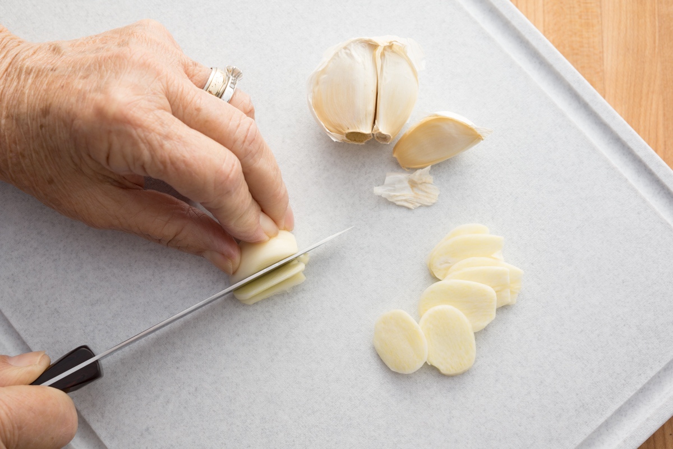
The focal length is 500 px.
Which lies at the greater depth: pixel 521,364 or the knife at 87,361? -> pixel 521,364
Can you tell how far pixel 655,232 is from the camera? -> 24.9 cm
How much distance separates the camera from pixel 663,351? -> 24.3 cm
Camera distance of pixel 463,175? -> 24.8 cm
